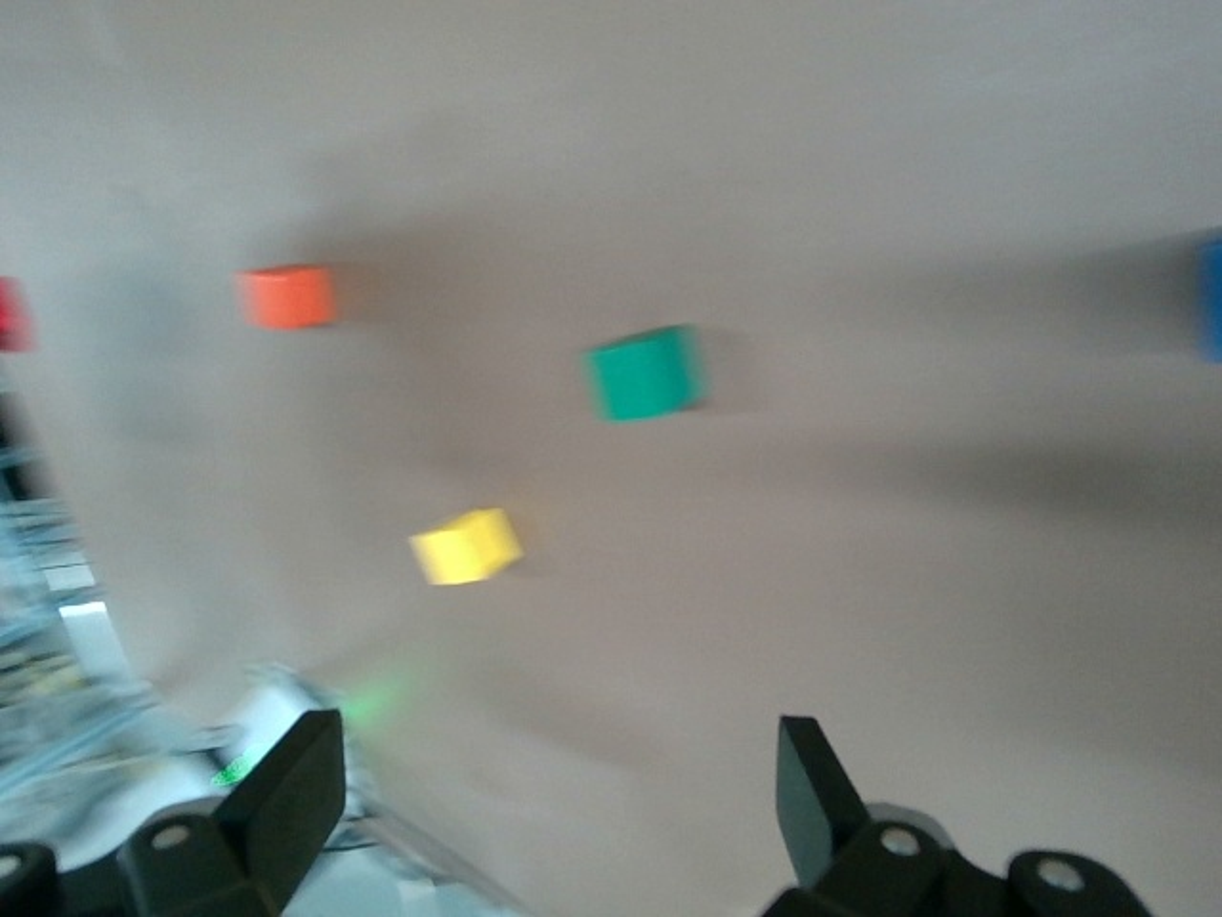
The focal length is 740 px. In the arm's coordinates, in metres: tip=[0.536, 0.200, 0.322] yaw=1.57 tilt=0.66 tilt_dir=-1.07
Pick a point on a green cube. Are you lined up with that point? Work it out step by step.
Green cube: at (646, 373)
Where the gripper would land if lowered vertically: (920, 369)
Gap right in the image ≈ -0.150 m
Gap up in the image ≈ -0.016 m
Image right, in the arm's axes = (cos(yaw), sin(yaw)) = (cos(1.57), sin(1.57)) = (0.001, 1.000)
Image up, in the arm's axes = (-sin(yaw), cos(yaw)) = (-1.000, 0.001)
Move = gap right × image right + gap up × image up = -0.150 × (0.001, 1.000) + (-0.016) × (-1.000, 0.001) = (0.016, -0.150) m
Target = tip + move = (0.536, 0.200) + (0.016, -0.150) = (0.552, 0.050) m
Distance to move = √(0.016² + (-0.150)²) = 0.151 m
Lined up (within 0.02 m)? 0.151 ≥ 0.02, so no
